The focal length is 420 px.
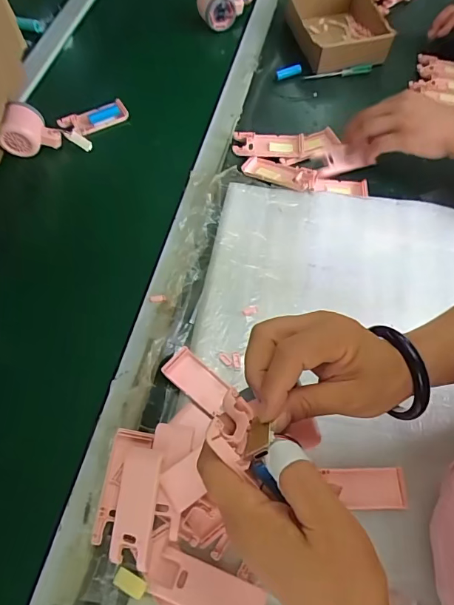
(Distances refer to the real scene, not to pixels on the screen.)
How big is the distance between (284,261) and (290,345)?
315 mm

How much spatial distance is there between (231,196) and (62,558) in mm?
461

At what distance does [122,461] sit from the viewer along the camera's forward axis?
0.41 metres

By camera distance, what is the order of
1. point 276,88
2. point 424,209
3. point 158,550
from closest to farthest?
point 158,550
point 424,209
point 276,88

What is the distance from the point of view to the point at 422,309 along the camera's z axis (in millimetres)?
517

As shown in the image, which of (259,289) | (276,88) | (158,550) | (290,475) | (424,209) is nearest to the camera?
(290,475)

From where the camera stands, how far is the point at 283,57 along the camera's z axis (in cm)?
71.5

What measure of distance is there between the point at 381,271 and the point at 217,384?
10.52 inches

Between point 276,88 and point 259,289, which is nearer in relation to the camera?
point 259,289

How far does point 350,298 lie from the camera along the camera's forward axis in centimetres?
52.9

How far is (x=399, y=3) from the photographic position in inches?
32.94

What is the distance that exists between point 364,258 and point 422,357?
0.29m

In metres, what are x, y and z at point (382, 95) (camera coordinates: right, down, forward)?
(0.290, -0.385, 0.785)

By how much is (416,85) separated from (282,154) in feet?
0.97

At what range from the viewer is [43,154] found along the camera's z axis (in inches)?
25.00

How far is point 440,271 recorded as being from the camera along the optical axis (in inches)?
21.49

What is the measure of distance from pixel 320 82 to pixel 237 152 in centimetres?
24.2

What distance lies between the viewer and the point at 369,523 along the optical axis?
40.9 cm

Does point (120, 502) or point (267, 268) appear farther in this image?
point (267, 268)

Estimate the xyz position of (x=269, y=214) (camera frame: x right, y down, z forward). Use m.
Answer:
(0.058, -0.120, 0.574)

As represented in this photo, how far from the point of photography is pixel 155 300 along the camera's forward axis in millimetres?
517

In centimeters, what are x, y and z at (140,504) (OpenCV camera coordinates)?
(-8.1, 19.0, 38.7)

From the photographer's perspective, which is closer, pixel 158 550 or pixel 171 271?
pixel 158 550
